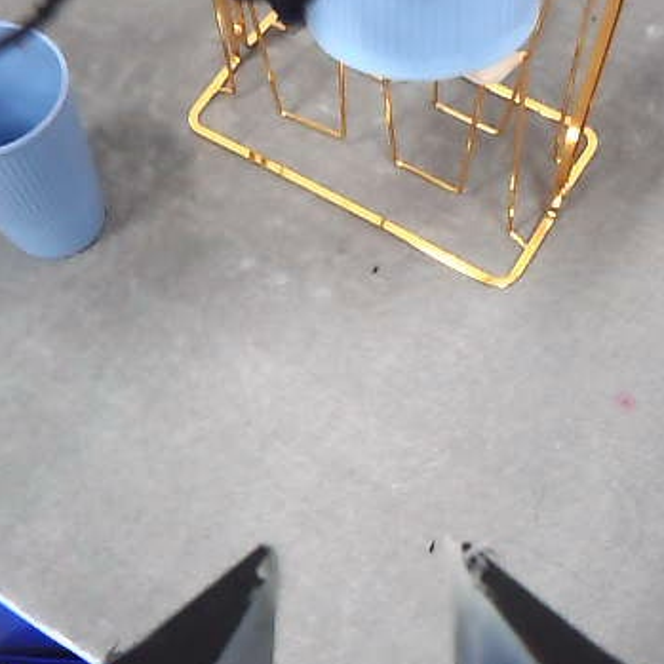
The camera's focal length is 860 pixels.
Find the standing cup and give the pixel.
Answer: (x=0, y=126)
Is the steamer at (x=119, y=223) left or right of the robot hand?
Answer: Not visible.
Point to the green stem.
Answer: No green stem visible.
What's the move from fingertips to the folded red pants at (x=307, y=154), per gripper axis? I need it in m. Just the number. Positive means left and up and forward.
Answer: Not in frame.
Which way is the rack at (x=508, y=282), left or right of the gripper jaws?
Answer: right
